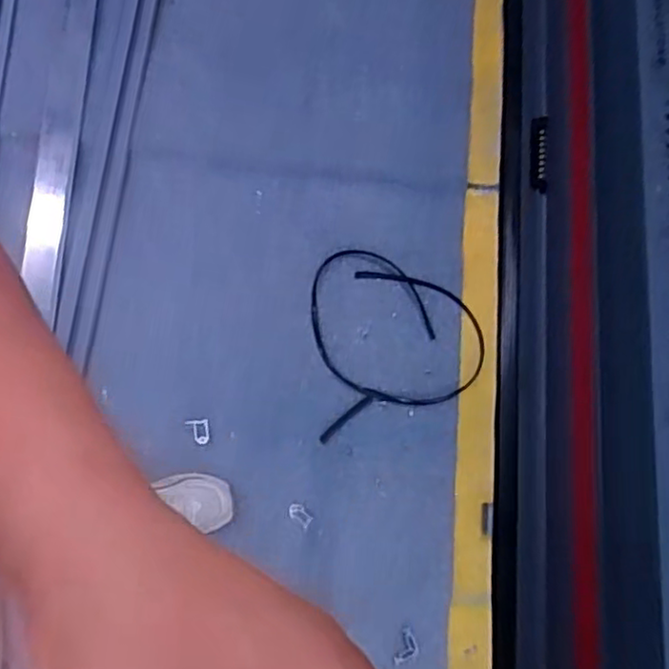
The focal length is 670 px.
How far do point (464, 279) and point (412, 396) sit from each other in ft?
0.891

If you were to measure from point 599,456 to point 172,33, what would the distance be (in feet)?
4.891

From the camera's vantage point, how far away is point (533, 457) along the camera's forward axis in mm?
381

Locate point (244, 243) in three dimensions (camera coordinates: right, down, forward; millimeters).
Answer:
(-189, -191, 1414)

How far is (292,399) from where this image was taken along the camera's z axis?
4.426ft

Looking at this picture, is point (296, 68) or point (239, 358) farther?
point (296, 68)

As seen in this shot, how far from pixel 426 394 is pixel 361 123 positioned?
0.633 m

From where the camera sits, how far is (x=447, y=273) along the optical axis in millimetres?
1397

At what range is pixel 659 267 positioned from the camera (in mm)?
240

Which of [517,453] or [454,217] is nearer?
[517,453]

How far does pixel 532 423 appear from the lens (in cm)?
38.8

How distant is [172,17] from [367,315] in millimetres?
829

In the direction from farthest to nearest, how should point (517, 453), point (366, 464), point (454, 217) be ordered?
point (454, 217) > point (366, 464) > point (517, 453)

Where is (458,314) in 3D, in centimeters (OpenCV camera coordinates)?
(25.4, -4.2, 137.6)

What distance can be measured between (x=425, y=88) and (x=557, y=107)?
1348 millimetres

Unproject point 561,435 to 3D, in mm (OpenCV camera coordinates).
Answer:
(124, 55, 367)

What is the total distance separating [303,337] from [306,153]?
414 millimetres

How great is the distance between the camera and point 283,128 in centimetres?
154.3

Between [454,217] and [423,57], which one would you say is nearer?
[454,217]

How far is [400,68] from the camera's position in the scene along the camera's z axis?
1.626 metres

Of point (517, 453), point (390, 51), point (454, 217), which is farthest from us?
point (390, 51)

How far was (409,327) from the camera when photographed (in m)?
1.360

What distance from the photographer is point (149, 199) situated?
4.690ft
